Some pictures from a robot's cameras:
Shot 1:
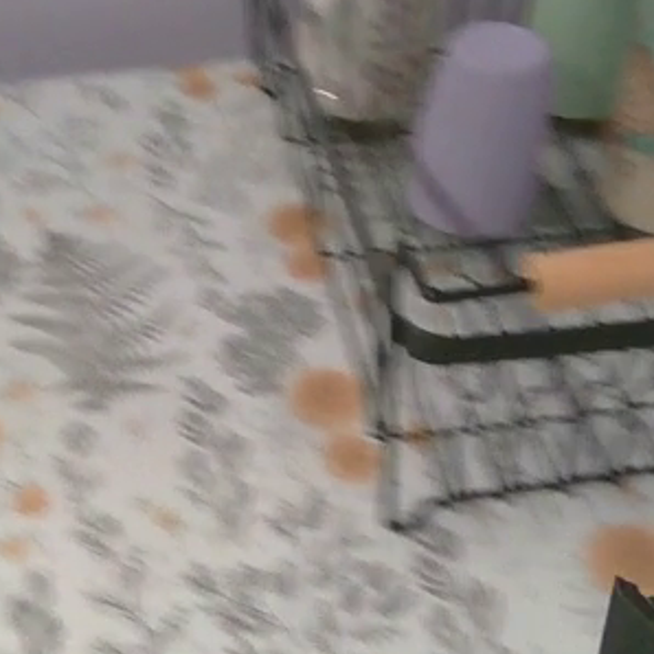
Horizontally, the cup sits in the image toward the right.
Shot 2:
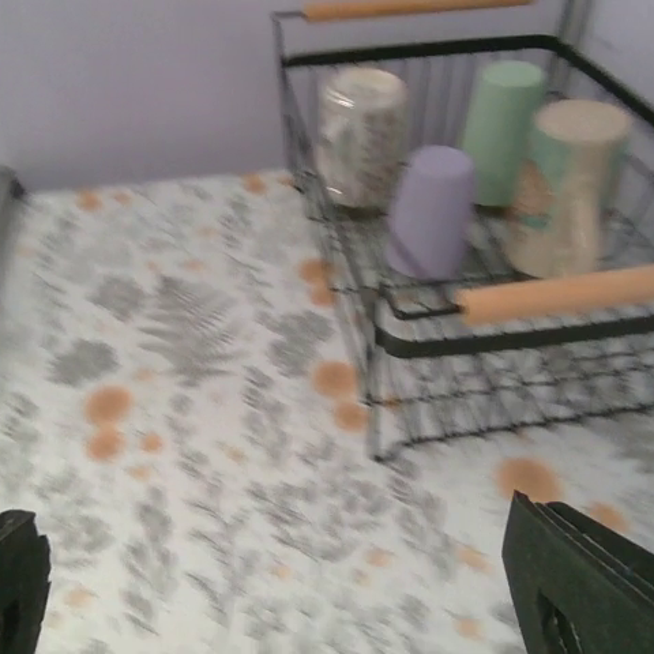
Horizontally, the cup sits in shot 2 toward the right.
